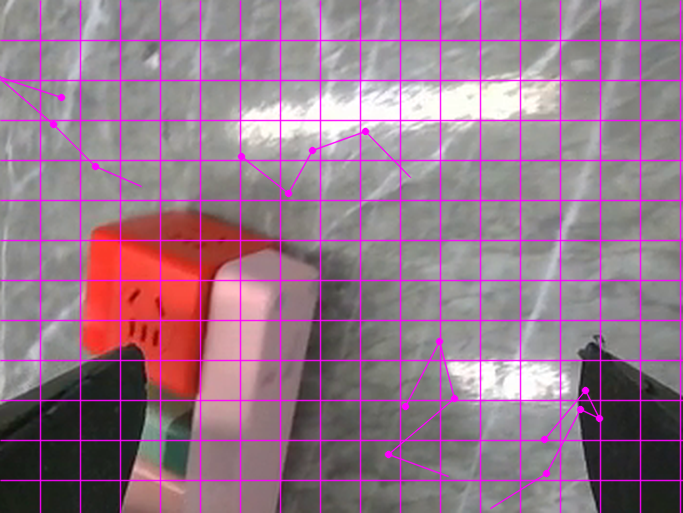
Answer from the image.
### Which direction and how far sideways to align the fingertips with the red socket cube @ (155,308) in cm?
About 8.8 centimeters left.

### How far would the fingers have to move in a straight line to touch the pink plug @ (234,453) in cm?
I'd put it at 19.0 centimeters.

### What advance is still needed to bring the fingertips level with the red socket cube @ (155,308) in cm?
10.5 centimeters from the fingertips.

